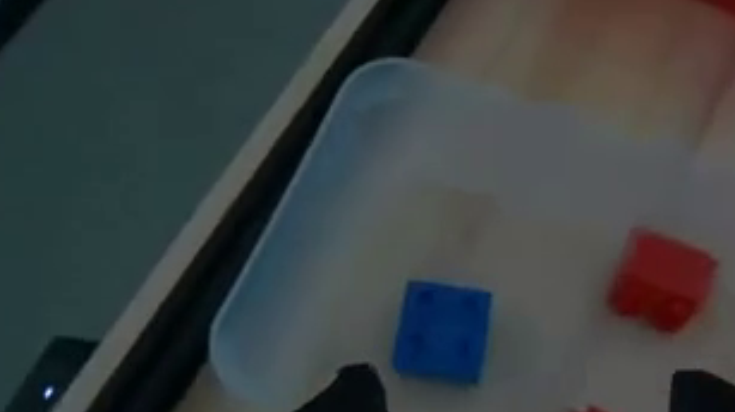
[INFO] the blue block located at (444, 326) depth (mm): 277
[INFO] width of the blue block located at (444, 326) (mm): 32
[INFO] distance from camera to the bin located at (324, 197) (mm): 268
